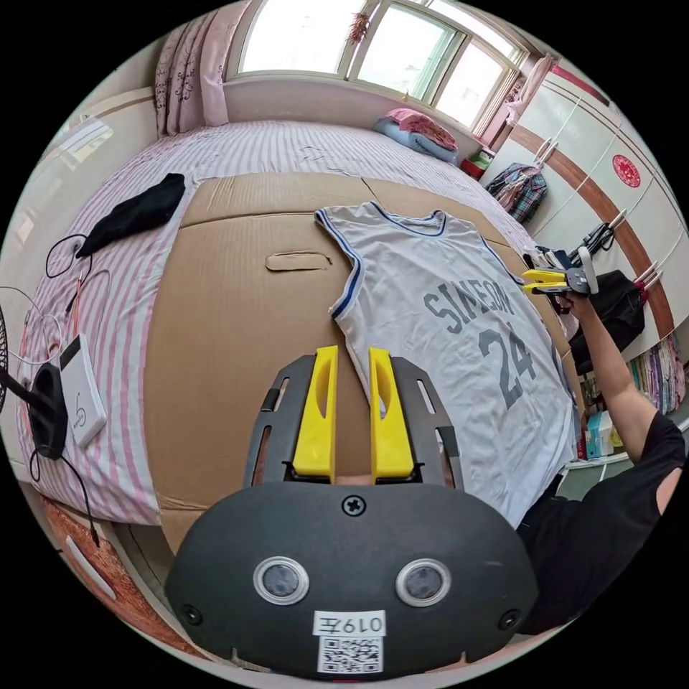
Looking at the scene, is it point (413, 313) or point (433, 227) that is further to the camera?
point (433, 227)

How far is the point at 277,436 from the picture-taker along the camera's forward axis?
0.233 feet

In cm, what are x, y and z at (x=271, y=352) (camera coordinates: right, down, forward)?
(-9.0, 0.4, 22.9)

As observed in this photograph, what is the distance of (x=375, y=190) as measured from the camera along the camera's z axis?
45.9 cm

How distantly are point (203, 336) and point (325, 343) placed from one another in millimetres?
157

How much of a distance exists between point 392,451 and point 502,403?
0.325 metres

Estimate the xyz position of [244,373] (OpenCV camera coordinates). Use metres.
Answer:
(-0.117, 0.028, 0.212)

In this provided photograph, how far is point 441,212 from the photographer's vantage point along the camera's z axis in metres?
0.468

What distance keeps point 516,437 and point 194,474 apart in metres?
0.470

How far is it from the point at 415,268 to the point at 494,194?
6.651ft

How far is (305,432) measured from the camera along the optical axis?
0.073m

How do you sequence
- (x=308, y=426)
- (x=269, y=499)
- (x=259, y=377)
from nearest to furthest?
(x=269, y=499) < (x=308, y=426) < (x=259, y=377)

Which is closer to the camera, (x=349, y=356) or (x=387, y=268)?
(x=349, y=356)

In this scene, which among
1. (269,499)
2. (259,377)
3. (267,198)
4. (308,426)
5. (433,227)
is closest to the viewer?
(269,499)

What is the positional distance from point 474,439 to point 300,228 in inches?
17.66

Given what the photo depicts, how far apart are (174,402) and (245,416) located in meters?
0.092

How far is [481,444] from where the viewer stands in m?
0.237

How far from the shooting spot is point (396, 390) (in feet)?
0.298

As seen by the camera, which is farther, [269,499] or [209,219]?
[209,219]

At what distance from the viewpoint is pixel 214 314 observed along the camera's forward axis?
229mm

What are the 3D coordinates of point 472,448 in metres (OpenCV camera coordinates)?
(0.176, 0.139, 0.232)

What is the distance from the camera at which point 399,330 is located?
0.282m

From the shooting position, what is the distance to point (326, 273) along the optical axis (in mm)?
296
